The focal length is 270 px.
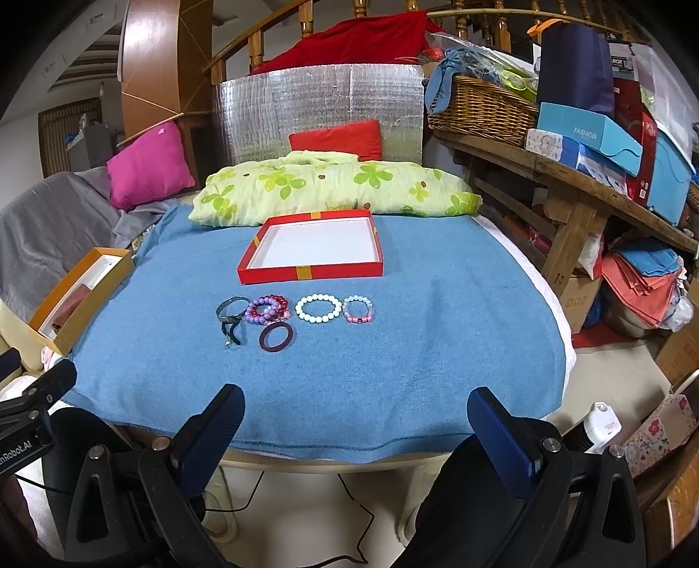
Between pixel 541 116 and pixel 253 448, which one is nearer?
pixel 253 448

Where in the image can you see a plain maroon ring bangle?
[276, 336]

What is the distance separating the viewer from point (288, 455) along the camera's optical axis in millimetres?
325

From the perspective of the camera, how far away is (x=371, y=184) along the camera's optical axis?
650 mm

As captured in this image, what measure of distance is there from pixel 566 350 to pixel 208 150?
155.3 centimetres

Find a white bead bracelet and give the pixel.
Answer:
(317,308)

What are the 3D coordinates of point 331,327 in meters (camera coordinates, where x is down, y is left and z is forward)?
(0.028, 0.033, 0.386)

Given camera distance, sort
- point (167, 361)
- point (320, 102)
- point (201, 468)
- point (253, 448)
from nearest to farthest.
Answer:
point (201, 468) < point (253, 448) < point (167, 361) < point (320, 102)

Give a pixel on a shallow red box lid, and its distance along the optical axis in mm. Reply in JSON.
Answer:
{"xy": [311, 271], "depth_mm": 460}

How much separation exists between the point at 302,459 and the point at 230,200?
0.664 meters

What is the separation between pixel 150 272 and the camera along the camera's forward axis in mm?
550

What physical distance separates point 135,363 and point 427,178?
830 millimetres

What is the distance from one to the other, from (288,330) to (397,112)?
1138mm

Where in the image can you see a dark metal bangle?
[230, 308]

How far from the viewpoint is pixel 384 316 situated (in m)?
0.398

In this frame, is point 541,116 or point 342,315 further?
point 541,116

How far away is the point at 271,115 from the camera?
98.4cm

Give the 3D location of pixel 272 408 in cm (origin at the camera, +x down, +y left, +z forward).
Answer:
(12.9, 10.5, 31.9)

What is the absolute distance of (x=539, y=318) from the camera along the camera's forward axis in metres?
0.394

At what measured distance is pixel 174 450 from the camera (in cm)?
6.0

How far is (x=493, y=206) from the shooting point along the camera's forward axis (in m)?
1.163
